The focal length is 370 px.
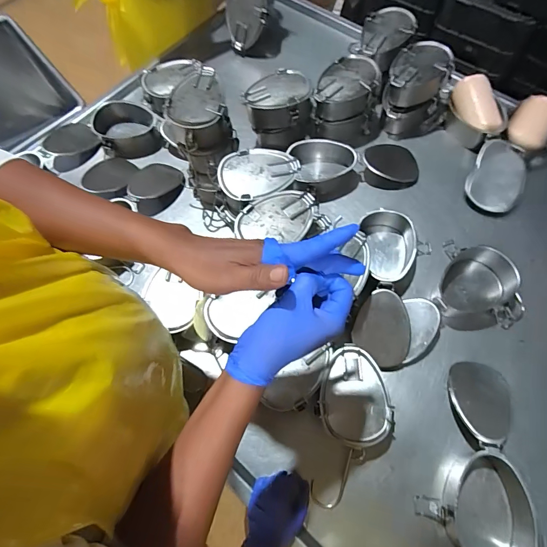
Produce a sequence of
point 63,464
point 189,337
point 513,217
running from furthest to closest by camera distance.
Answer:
point 513,217
point 189,337
point 63,464

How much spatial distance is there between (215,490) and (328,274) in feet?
0.781

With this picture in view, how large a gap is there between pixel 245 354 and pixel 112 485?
0.150 meters

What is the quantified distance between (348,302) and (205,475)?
21.8cm

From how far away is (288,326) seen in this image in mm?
364

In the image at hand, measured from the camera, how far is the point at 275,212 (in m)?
0.711

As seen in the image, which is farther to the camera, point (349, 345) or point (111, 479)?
point (349, 345)

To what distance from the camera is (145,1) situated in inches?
43.20

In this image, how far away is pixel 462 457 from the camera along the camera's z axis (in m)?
0.641

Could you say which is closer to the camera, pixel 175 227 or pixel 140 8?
pixel 175 227

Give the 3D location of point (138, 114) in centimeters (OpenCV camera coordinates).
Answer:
(-34.6, -40.9, 93.9)

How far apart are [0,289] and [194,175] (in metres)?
0.626

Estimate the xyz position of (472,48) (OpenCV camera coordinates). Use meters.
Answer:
(0.781, -0.886, 1.440)

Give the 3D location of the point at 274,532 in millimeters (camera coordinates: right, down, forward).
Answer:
(2, 399, 563)

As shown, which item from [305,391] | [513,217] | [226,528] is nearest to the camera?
[305,391]

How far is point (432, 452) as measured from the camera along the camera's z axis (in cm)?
65.4

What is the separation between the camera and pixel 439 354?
2.364ft

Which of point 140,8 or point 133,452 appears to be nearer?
point 133,452

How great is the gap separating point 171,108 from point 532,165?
33.31 inches

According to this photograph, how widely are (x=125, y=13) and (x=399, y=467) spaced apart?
4.603 feet

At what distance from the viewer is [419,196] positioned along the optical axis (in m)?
0.878

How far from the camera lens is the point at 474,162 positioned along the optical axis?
34.52 inches

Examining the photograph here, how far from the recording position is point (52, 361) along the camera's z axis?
0.795ft
